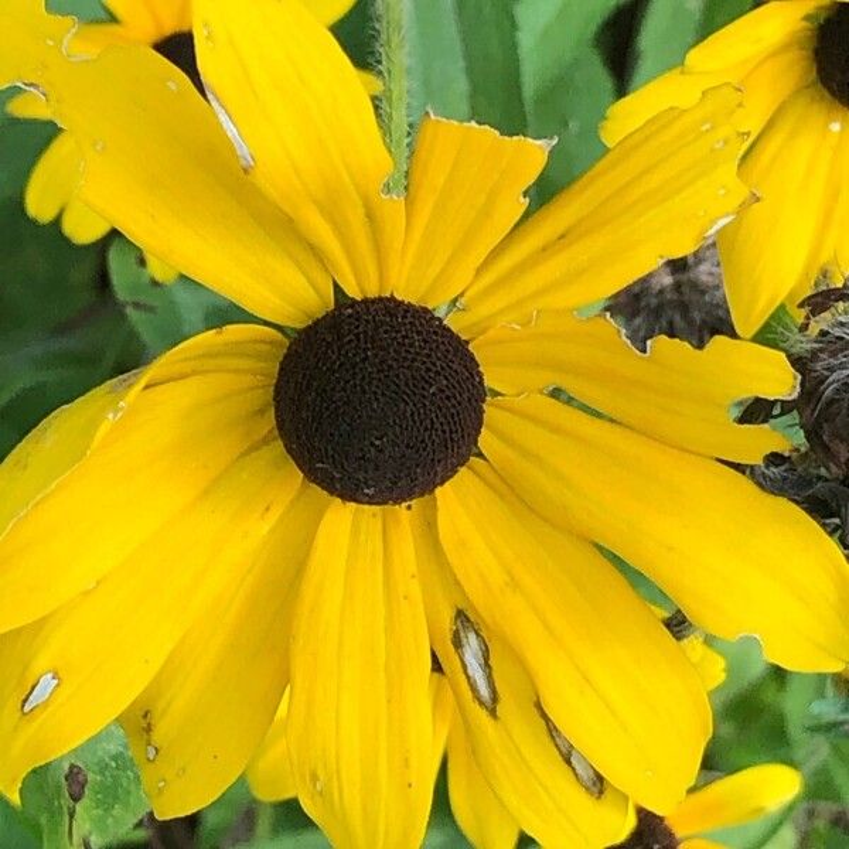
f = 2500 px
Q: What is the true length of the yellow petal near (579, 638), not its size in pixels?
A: 3.0 centimetres
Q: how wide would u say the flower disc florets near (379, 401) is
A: 1.6 centimetres
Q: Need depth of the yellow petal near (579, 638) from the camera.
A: 19.5 centimetres
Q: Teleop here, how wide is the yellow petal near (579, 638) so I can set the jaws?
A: 1.0 centimetres
